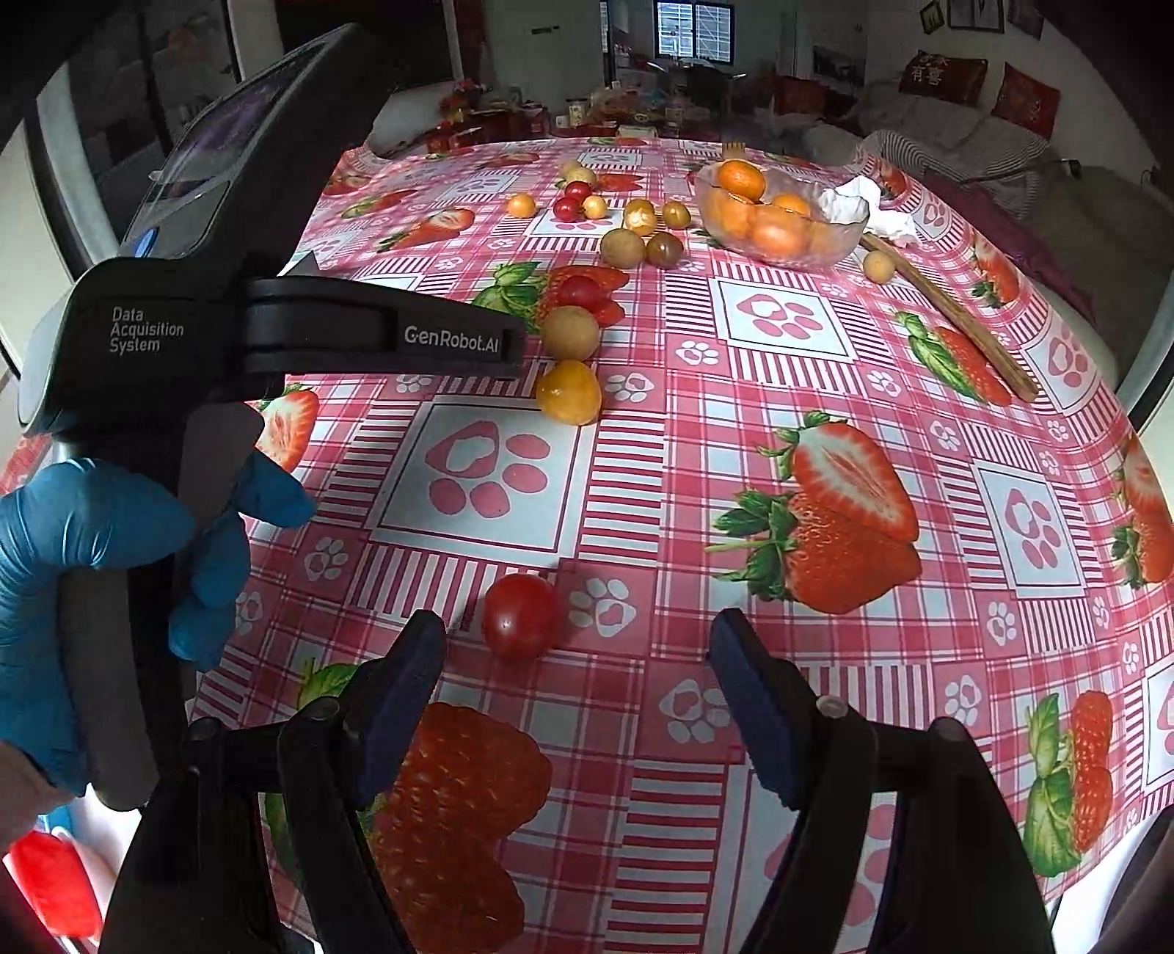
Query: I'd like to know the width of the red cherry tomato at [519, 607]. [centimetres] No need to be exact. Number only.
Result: 2
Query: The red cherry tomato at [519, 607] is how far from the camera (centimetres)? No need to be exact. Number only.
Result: 11
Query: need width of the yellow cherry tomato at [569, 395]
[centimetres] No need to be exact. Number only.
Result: 2
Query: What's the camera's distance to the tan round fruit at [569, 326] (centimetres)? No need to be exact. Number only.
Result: 18
